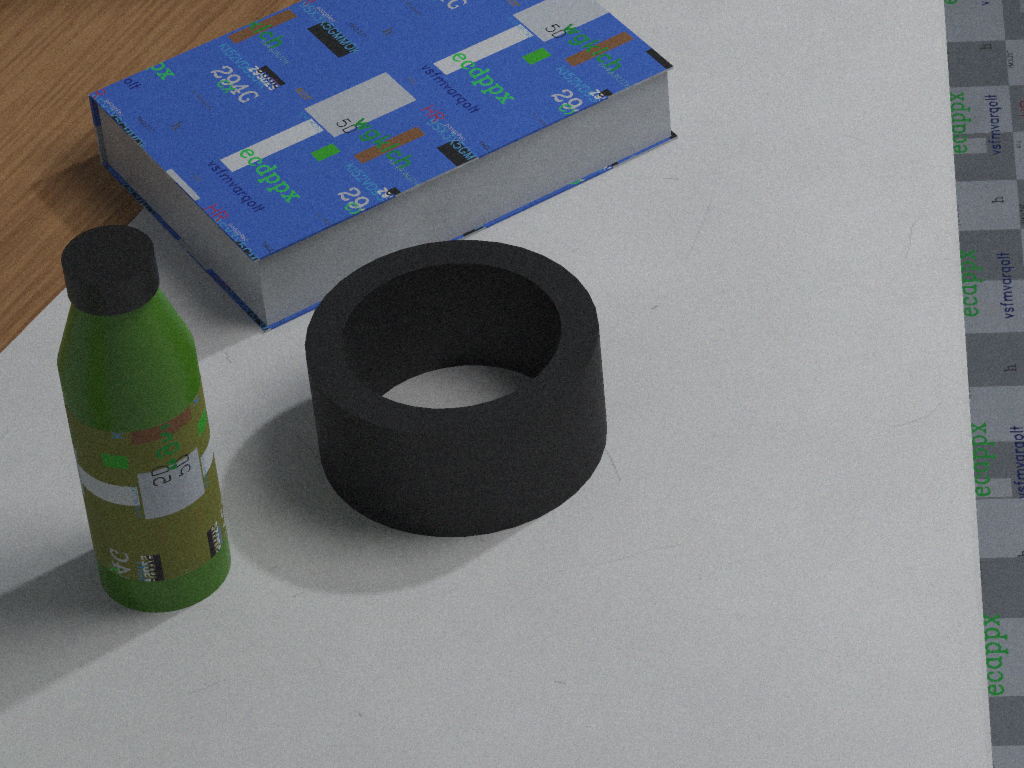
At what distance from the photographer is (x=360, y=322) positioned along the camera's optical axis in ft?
4.645

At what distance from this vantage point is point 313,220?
1468mm

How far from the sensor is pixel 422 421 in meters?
1.362

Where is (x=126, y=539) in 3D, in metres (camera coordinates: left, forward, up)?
(0.128, 1.351, -0.052)

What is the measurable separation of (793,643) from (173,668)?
206mm

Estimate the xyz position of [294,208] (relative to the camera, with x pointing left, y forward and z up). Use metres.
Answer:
(0.079, 1.474, 0.064)

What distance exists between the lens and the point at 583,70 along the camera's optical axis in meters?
1.522

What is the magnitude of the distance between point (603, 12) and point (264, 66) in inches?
5.16

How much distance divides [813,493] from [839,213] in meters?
0.151

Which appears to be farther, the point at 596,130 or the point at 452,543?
the point at 596,130

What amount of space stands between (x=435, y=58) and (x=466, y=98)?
0.029m

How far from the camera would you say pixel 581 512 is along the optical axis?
1.393 m

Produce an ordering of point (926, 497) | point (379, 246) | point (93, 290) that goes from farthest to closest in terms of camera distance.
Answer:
point (379, 246), point (926, 497), point (93, 290)

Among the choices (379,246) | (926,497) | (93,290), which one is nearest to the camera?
(93,290)

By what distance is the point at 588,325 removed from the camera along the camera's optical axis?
1.392 metres

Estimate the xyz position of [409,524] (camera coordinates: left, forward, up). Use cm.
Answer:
(3.5, 138.9, -4.8)

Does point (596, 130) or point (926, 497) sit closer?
point (926, 497)

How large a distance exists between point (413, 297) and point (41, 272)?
164 millimetres

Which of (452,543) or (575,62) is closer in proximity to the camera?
(452,543)

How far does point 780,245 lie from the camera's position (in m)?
1.491

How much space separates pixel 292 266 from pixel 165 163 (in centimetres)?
7.0

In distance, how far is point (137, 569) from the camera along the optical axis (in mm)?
1359

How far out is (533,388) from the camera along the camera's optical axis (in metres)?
1.370
